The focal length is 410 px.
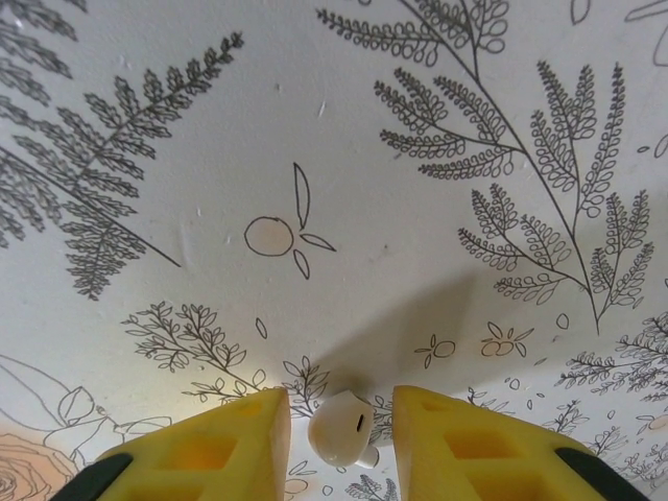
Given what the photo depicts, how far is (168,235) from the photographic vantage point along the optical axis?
0.216ft

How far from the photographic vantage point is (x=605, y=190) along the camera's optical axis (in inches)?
3.08

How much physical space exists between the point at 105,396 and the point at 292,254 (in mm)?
51

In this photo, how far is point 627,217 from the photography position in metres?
0.083

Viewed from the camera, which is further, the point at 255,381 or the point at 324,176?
the point at 255,381

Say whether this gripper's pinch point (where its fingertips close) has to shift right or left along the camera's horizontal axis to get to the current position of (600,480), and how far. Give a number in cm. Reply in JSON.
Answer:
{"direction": "right", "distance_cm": 3.5}

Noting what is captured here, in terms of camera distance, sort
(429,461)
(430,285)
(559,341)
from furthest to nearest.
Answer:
(559,341), (430,285), (429,461)

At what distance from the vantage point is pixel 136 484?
2.20 inches

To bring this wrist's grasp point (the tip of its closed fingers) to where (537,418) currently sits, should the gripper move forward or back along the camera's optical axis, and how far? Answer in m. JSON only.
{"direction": "forward", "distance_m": 0.032}

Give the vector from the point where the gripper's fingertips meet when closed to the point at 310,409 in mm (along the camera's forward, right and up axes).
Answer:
(7, -8, -4)

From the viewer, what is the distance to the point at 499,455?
0.070 m

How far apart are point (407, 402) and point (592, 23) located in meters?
0.071

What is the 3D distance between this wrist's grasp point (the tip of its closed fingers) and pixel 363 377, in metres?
0.008

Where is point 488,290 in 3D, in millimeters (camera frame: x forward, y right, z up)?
(88, 33, -9)

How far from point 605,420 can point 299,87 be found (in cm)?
14.7

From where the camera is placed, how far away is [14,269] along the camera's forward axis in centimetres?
6.4

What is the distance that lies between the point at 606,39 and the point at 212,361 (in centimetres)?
8.9

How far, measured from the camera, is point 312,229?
70mm

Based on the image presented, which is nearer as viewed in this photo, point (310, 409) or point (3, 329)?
point (3, 329)

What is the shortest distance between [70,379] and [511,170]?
92 millimetres

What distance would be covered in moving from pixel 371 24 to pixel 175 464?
0.237ft

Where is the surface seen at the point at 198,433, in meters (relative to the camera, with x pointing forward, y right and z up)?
(0.071, -0.024, -0.032)

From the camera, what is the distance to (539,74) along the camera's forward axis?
0.205 ft

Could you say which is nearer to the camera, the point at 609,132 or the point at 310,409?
the point at 609,132

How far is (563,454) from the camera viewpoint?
61mm

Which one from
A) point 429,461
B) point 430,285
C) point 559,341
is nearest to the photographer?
point 429,461

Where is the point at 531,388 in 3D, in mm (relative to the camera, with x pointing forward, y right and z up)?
(114, 55, -39)
